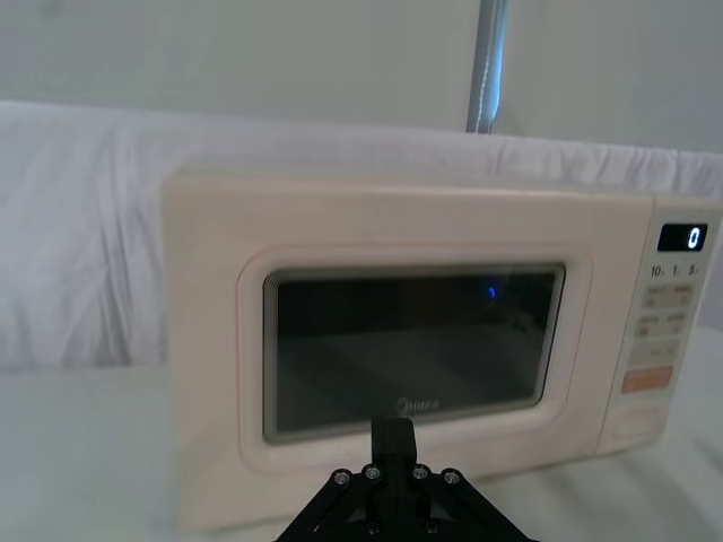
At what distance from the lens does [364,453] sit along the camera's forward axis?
12.63 inches

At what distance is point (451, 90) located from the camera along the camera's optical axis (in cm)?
89.4

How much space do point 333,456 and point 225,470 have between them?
0.073 metres

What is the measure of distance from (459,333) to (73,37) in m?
0.781

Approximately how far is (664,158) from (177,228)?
0.842 meters

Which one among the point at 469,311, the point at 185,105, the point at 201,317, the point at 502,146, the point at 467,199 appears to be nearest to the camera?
the point at 201,317

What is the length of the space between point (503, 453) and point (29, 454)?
40.4cm

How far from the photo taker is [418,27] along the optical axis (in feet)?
2.773

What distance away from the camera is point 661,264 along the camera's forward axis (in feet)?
1.197

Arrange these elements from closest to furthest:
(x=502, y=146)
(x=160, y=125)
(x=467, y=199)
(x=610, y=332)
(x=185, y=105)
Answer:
(x=467, y=199), (x=610, y=332), (x=160, y=125), (x=502, y=146), (x=185, y=105)

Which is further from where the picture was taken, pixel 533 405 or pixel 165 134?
pixel 165 134

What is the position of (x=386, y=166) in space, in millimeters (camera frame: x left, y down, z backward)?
(-31, -148, -632)

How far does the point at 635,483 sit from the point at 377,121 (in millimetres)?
714

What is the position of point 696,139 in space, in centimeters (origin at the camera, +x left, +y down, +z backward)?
(-78.7, -31.4, -105.2)

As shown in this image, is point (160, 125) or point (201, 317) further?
point (160, 125)

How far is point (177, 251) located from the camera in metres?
0.236

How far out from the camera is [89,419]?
1.423ft

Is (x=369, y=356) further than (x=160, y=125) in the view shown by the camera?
No

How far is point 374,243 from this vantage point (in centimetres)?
27.5

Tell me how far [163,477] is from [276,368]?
175mm

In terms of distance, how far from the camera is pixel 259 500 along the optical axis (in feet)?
0.995

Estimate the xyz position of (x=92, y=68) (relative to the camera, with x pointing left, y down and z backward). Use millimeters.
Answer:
(449, -335, -730)

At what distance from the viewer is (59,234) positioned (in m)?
0.543
